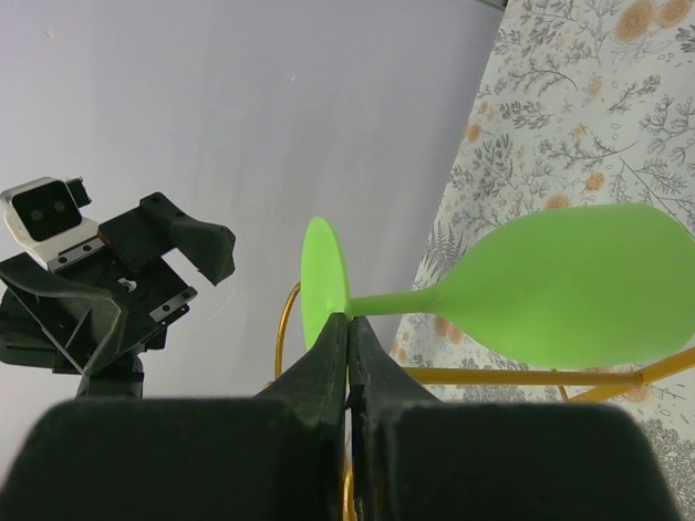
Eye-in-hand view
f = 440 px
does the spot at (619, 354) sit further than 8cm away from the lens yes
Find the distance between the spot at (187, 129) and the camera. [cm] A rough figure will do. The depth is 63cm.
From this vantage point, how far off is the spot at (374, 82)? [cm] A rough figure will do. Close to 67cm.
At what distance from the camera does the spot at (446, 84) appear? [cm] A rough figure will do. The camera is 70cm from the spot at (446, 84).
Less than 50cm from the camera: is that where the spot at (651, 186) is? yes
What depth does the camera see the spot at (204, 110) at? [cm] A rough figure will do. Maybe 63cm.
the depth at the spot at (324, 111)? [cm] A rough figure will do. Looks like 67cm.
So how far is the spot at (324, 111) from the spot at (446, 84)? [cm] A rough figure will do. That's roughly 21cm.
